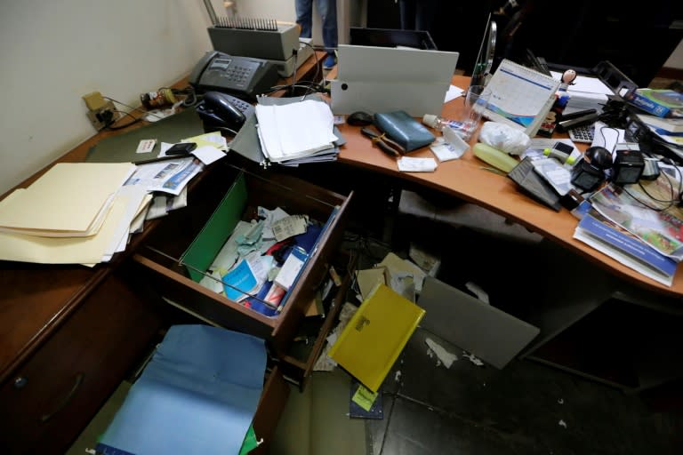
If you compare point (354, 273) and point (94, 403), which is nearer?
point (94, 403)

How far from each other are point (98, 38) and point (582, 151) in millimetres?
1840

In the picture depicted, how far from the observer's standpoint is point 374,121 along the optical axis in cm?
110

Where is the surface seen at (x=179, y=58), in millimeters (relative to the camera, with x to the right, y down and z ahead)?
(-823, -859, 1425)

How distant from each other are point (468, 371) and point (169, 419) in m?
1.12

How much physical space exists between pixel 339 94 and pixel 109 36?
3.01 ft

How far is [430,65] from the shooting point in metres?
1.01

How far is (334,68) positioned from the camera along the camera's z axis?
1.53 metres

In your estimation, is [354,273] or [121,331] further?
[354,273]

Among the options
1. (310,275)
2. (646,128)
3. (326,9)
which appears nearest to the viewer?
(310,275)

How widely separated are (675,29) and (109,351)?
3379mm

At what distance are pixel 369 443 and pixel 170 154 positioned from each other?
1.24m

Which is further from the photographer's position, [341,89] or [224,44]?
[224,44]

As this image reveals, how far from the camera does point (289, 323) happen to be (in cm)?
81

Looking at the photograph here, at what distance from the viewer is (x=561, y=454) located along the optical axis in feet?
3.42

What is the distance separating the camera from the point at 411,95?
1.10 metres

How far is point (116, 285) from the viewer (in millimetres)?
806

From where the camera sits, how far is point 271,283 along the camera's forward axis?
3.25 ft

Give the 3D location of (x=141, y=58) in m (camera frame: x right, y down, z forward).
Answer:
(-0.88, -0.75, 1.24)

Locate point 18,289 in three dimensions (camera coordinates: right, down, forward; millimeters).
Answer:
(-707, 135, 615)

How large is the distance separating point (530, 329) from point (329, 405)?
79 centimetres

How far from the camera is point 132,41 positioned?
1.18 metres

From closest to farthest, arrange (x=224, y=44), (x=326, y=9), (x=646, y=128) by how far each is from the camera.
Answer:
(x=646, y=128)
(x=224, y=44)
(x=326, y=9)
